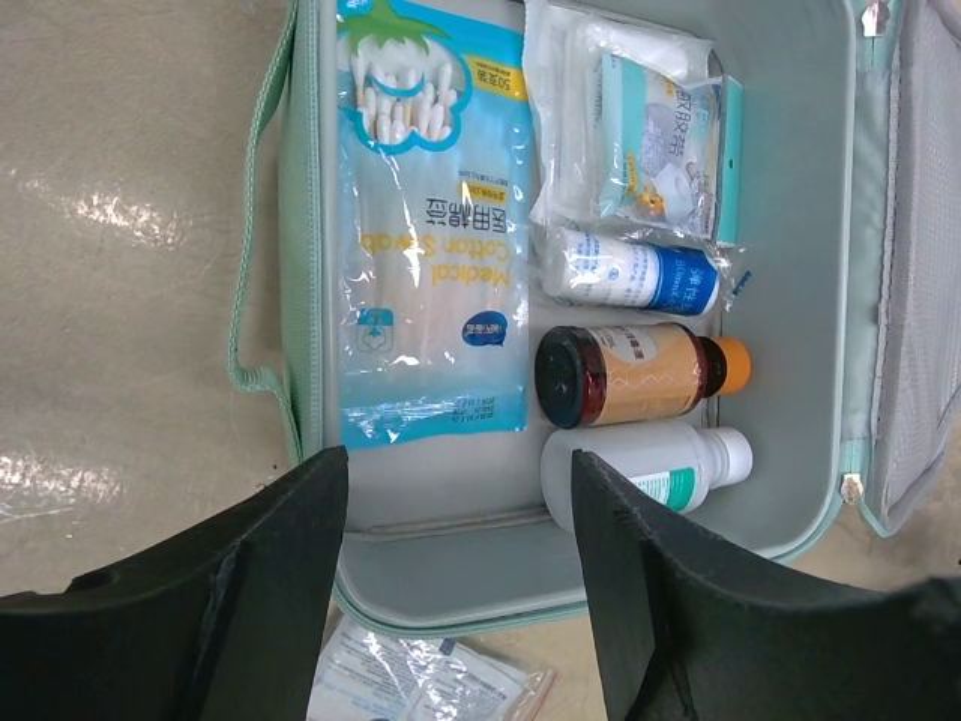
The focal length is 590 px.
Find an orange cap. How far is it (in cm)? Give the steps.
Position in the image: (736, 353)
Edge pixels: (730, 339), (736, 391)
Apparent span = sqrt((736 - 730)^2 + (391 - 339)^2) = 52 px
True span: about 2.5 cm
Depth = focal length * true span / apparent span = 590 * 2.5 / 52 = 28.4 cm
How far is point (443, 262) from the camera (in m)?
0.237
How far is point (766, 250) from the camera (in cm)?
27.8
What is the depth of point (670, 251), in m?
0.268
